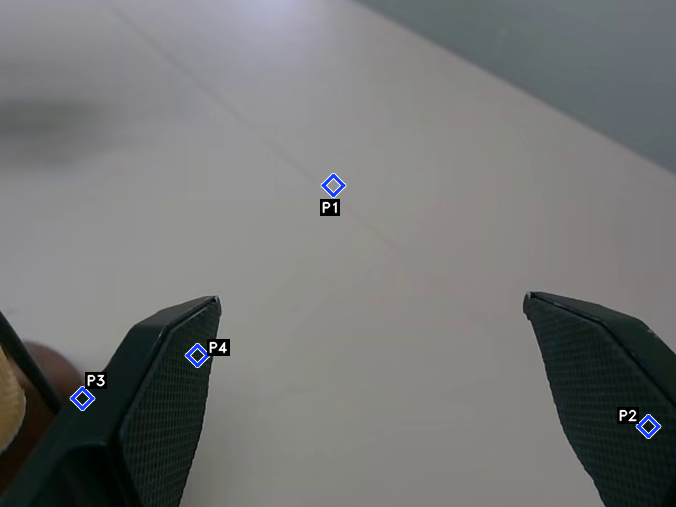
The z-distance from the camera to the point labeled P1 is 43.7 cm.
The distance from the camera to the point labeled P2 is 6.6 cm.
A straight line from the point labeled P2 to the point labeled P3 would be 8.3 cm long.
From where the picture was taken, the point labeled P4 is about 8.6 cm away.
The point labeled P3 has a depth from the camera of 6.2 cm.
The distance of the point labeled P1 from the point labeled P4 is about 36.2 cm.
